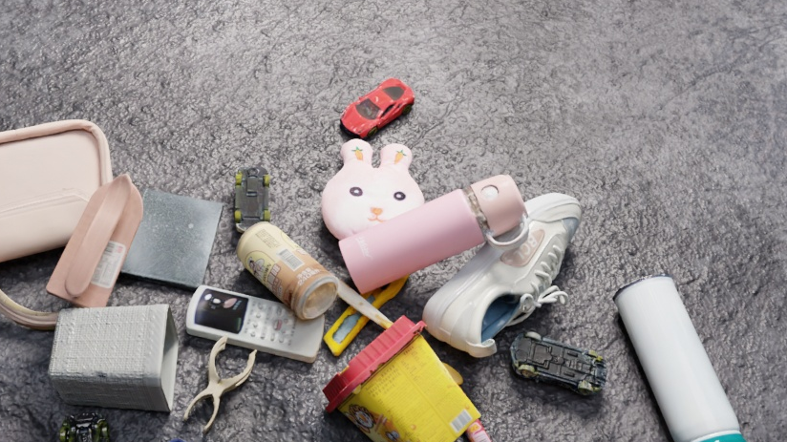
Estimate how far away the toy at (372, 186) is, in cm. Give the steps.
Opposite edges: (321, 199), (425, 199)
Physical size across the view ~ 12.4 cm
Apparent size = 425 - 321 = 104 px
Focal length ~ 880 px
Depth = focal length * physical size / apparent size = 880 * 12.4 / 104 = 104.9 cm
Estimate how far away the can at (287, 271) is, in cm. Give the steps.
Opposite edges: (245, 231), (328, 309)
Physical size across the view ~ 12.5 cm
Apparent size = sqrt((328 - 245)**2 + (309 - 231)**2) = 114 px
Depth = focal length * physical size / apparent size = 880 * 12.5 / 114 = 96.5 cm
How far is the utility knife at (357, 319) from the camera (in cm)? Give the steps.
Opposite edges: (407, 276), (333, 355)
Physical size across the view ~ 12.1 cm
Apparent size = sqrt((407 - 333)**2 + (355 - 276)**2) = 108 px
Depth = focal length * physical size / apparent size = 880 * 12.1 / 108 = 98.6 cm
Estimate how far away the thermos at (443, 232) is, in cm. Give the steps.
Opposite edges: (347, 269), (521, 195)
Physical size across the view ~ 20.5 cm
Apparent size = sqrt((521 - 347)**2 + (269 - 195)**2) = 189 px
Depth = focal length * physical size / apparent size = 880 * 20.5 / 189 = 95.4 cm
